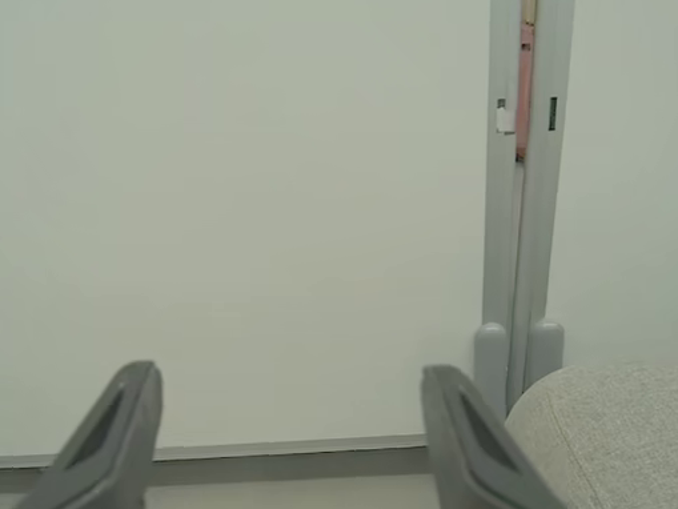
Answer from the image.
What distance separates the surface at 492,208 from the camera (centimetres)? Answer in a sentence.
The surface at 492,208 sits about 78.4cm away.
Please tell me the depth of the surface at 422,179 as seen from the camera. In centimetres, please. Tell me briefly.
76.9cm or so.
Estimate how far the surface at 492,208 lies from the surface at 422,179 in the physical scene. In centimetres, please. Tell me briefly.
Around 8.9cm, point to point.
